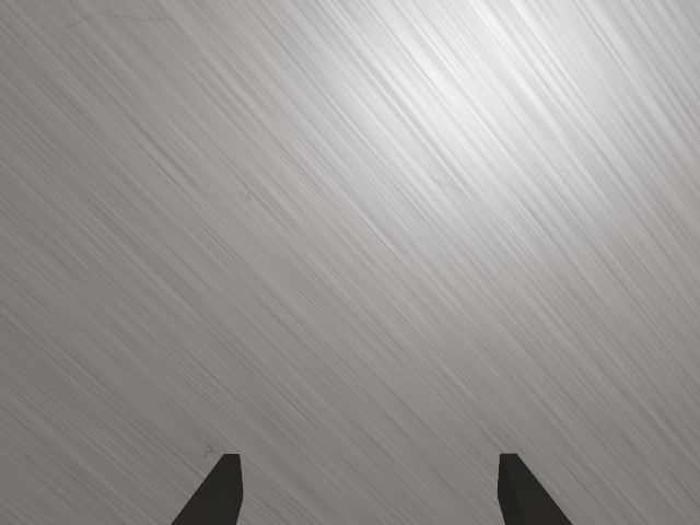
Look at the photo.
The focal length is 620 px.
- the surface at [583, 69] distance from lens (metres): 0.130
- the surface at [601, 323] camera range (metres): 0.148
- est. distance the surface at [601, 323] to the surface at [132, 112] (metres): 0.117
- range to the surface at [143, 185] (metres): 0.137
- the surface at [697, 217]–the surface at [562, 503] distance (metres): 0.081
